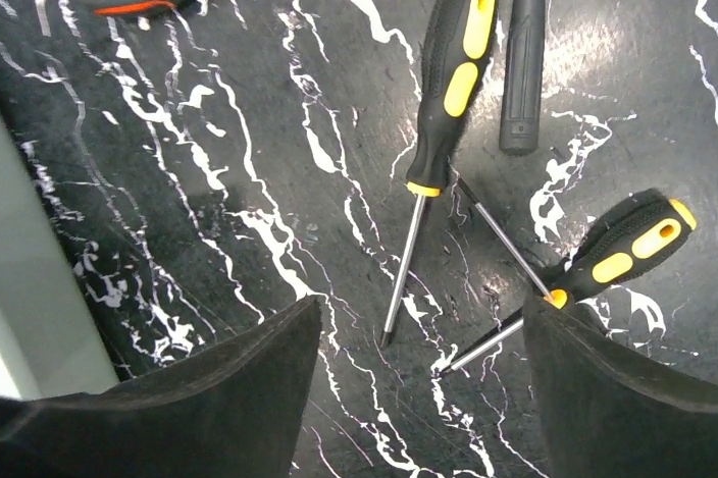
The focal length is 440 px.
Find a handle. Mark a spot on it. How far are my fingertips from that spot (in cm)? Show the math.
Where the fingertips would meet: pixel (420, 305), depth ≈ 14.9 cm
Handle: pixel (525, 45), depth ≈ 20.1 cm
Ahead = object depth - fingertip depth = 20.1 - 14.9 = 5.2 cm
Right of the fingertips ≈ 4.7 cm
Down from the fingertips ≈ -11.2 cm
Distance = sqrt(ahead^2 + right^2 + down^2) = sqrt(5.2^2 + 4.7^2 + (-11.2)^2) = 13.2 cm
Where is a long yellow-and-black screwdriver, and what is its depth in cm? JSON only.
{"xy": [456, 46], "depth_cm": 19.0}
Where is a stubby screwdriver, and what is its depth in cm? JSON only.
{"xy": [646, 236], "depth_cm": 20.0}
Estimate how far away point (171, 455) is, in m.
0.063
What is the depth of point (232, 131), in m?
0.249
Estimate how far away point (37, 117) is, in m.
0.269
